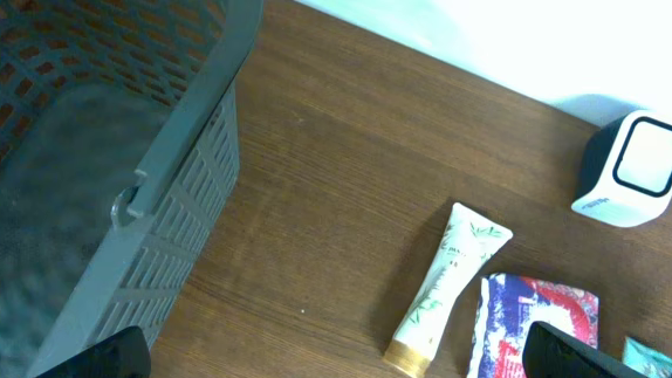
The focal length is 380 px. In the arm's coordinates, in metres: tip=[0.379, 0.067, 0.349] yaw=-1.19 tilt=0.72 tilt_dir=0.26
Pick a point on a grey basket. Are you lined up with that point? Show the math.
Grey basket: at (102, 158)
Spot straight below the gripper: (304, 321)
Error right in the image: about -0.233 m
Error up in the image: about 0.175 m
Image right, in the arm's axes = (cos(yaw), sin(yaw)) = (cos(-1.19), sin(-1.19)) = (0.372, -0.928)
Image up, in the arm's axes = (-sin(yaw), cos(yaw)) = (0.928, 0.372)
Move = error right * image right + error up * image up = -0.233 * (0.372, -0.928) + 0.175 * (0.928, 0.372) = (0.076, 0.281) m
New position = tip + move = (0.379, 0.067) + (0.076, 0.281) = (0.455, 0.348) m
Distance to move = sqrt(0.076^2 + 0.281^2) = 0.291 m
Lined up (within 0.02 m)? 0.291 >= 0.02, so no
